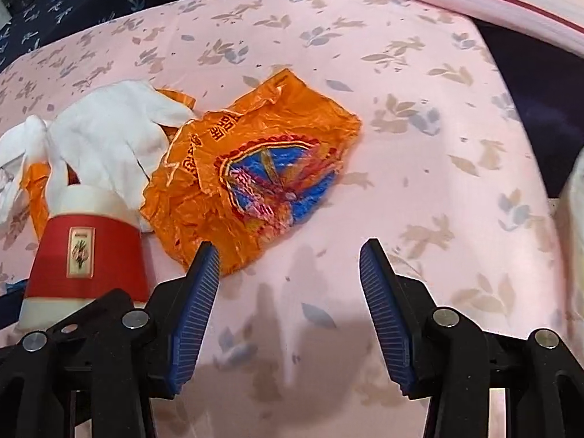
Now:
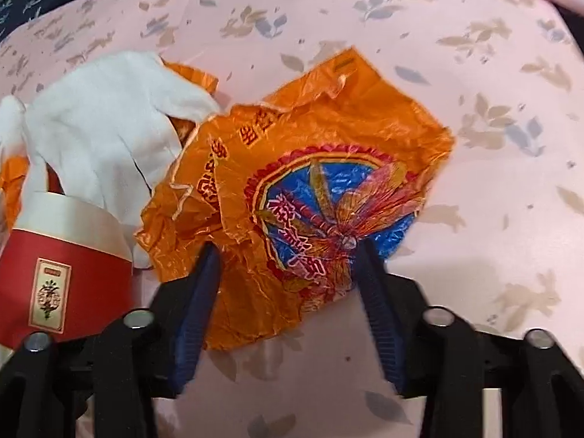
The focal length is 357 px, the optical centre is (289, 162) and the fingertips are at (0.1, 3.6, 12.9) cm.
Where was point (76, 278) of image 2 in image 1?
[99, 238]
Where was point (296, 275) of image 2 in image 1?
[252, 215]
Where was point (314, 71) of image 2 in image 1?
[260, 86]
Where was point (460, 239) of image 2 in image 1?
[369, 195]
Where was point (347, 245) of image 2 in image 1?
[289, 197]
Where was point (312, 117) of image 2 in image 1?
[260, 119]
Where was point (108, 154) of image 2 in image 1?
[116, 154]
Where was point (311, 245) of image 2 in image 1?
[262, 198]
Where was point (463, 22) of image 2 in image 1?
[385, 42]
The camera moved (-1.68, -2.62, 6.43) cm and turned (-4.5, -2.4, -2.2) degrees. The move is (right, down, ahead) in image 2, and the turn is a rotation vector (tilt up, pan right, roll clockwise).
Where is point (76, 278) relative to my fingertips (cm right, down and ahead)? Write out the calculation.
In image 1: (99, 238)
Lens distortion: too large to triangulate
Estimated depth ≈ 11.3 cm
Right of the camera ≈ -8.1 cm
Down from the camera ≈ 4.4 cm
From the fingertips = (right, down, depth) − fingertips = (-8.1, 4.4, 11.3) − (0.1, 3.6, 12.9) = (-8.2, 0.8, -1.6) cm
If I closed now, would that point be between the fingertips? no
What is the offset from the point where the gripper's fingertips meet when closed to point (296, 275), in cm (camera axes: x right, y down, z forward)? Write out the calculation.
In image 1: (252, 215)
Lens distortion: small
Without the rotation = (252, 215) rotated by (4.5, 2.4, 2.2) degrees = (266, 185)
Disparity in y = 185 − 275 = -90 px
Pixels from centre = 185 − 162 = 23 px
Depth = (focal length × move down − pixels from centre × move ahead) ÷ disparity = (357 × (-2.62) − 23 × 6.43) ÷ (-90) = (-935.34 − 147.89) ÷ (-90) = -1083.23 ÷ (-90) = 12.0 cm
Right of the camera = (x − centre x) × depth ÷ focal length = (296 − 289) × 12.0 ÷ 357 = 0.2 cm
Down from the camera = (y − centre y) × depth ÷ focal length = (275 − 162) × 12.0 ÷ 357 = 3.8 cm
From the fingertips = (right, down, depth) − fingertips = (0.2, 3.8, 12.0) − (0.1, 3.6, 12.9) = (0.1, 0.2, -0.9) cm
If I closed now, would that point be between the fingertips? yes
